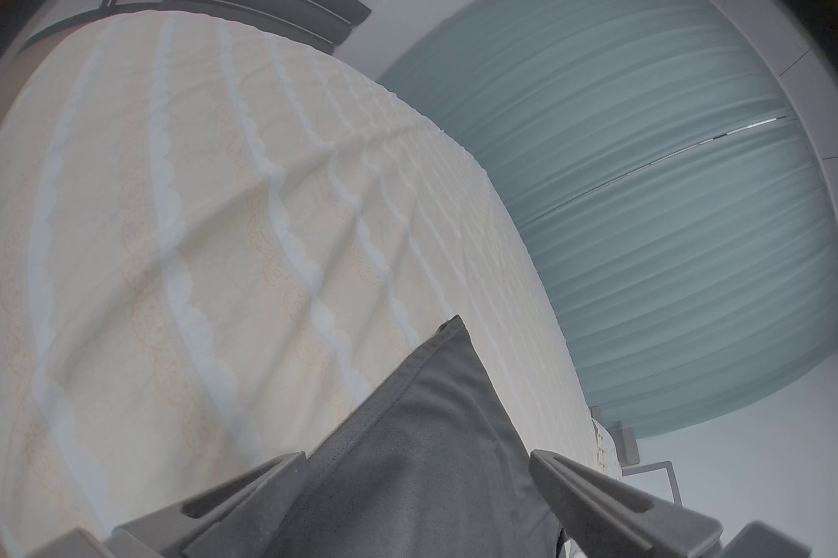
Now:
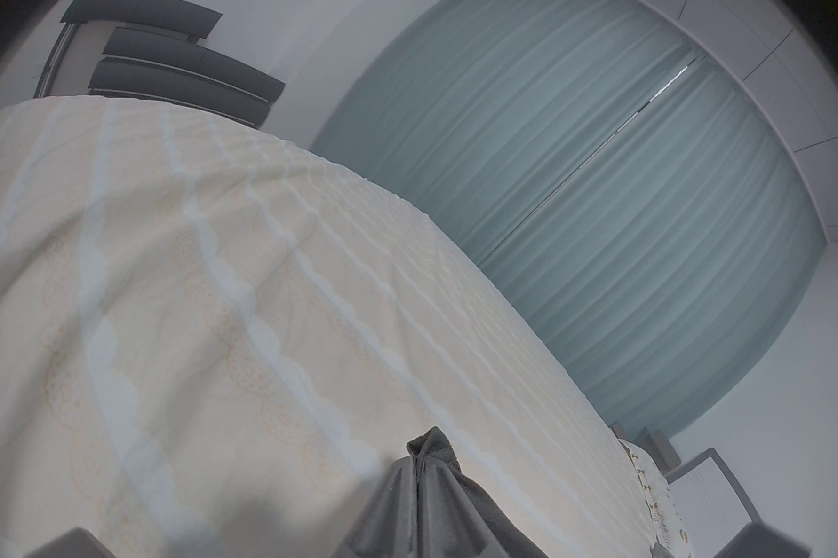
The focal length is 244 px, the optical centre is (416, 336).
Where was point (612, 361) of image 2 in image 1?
[608, 351]
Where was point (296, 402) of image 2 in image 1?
[426, 278]
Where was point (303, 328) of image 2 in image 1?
[426, 247]
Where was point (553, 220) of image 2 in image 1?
[598, 209]
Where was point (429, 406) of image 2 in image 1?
[471, 304]
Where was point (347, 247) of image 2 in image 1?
[438, 201]
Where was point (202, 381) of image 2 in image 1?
[398, 257]
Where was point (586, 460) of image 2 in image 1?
[552, 398]
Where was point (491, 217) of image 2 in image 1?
[543, 188]
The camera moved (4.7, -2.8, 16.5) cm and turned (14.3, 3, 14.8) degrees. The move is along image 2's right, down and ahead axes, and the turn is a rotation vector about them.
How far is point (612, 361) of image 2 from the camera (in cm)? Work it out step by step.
In image 1: (608, 351)
Lens distortion: too large to triangulate
Estimated depth ≈ 115.3 cm
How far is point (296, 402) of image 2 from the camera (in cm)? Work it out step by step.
In image 1: (426, 278)
Lens distortion: too large to triangulate
Estimated depth ≈ 10.8 cm
